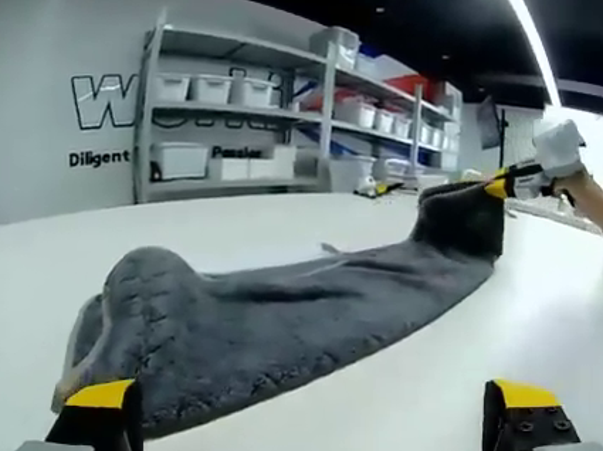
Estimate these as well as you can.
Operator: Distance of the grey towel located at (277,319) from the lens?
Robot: 23.8 cm
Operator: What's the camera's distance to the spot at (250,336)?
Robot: 21.1 cm
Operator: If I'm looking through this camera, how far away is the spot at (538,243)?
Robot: 69.1 cm
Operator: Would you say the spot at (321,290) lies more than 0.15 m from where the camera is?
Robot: yep
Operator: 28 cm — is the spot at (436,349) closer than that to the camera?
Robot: yep
